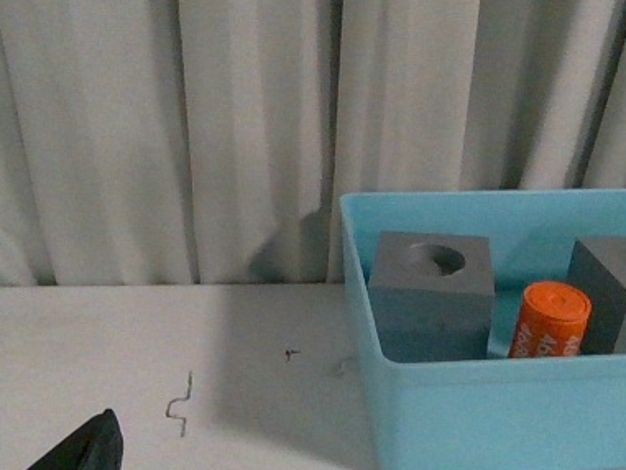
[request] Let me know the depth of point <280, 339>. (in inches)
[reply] Maybe 21.9 inches.
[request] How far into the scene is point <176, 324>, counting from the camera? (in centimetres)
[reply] It's 57.4 centimetres away.
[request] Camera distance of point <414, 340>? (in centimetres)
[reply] About 48.1 centimetres from the camera.
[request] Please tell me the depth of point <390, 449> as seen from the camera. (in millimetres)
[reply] It's roughly 400 millimetres from the lens.
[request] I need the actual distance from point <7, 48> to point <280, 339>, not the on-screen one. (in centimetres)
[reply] 31.4 centimetres
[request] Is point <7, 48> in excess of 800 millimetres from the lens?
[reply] Nope
